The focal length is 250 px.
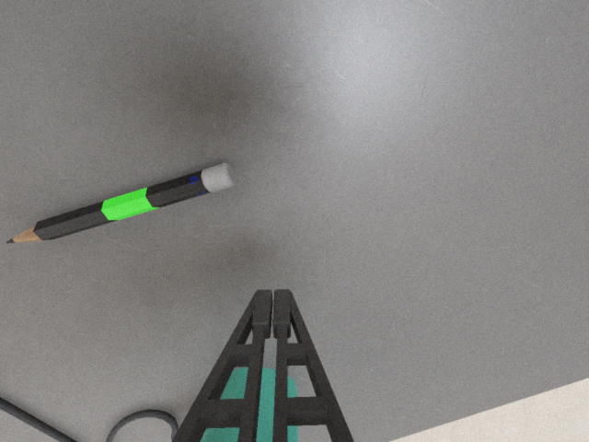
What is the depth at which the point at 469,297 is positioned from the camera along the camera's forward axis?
0.163 m

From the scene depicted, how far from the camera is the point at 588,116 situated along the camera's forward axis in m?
0.109

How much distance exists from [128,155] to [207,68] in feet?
0.175

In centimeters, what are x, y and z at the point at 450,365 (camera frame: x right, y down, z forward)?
(12.6, 11.6, 20.0)

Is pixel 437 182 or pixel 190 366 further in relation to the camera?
pixel 190 366

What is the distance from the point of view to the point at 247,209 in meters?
0.127

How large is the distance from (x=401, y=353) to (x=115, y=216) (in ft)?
0.687

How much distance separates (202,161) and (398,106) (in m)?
0.090

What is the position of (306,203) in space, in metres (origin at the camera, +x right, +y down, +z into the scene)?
(0.006, -0.009, 0.127)

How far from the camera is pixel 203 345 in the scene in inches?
7.10

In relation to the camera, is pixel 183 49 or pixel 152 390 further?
pixel 152 390

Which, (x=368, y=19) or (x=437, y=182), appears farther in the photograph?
(x=437, y=182)

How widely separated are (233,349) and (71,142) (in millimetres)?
114

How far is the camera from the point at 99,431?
0.790ft

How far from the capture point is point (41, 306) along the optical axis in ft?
0.516

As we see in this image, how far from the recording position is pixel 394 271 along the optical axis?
0.150m

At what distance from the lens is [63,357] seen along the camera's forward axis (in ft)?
0.602
